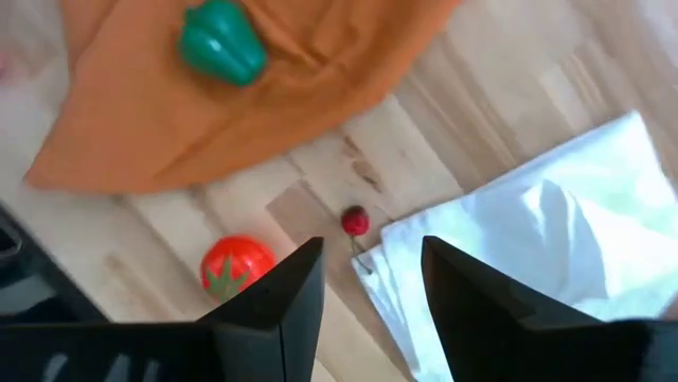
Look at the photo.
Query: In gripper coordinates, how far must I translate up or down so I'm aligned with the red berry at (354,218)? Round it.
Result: Down 6 cm.
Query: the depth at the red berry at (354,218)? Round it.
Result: 27 cm.
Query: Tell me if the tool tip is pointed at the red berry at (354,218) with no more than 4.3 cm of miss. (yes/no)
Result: No.
